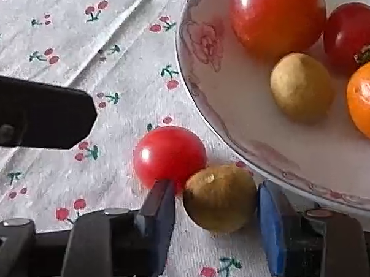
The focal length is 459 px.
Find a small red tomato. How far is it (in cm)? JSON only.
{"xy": [169, 157], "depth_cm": 16.9}
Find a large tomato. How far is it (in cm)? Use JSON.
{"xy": [277, 9], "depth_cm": 18.8}
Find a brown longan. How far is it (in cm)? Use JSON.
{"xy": [220, 197], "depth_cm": 14.2}
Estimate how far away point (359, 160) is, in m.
0.170
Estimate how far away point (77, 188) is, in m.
0.187
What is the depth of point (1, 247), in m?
0.076
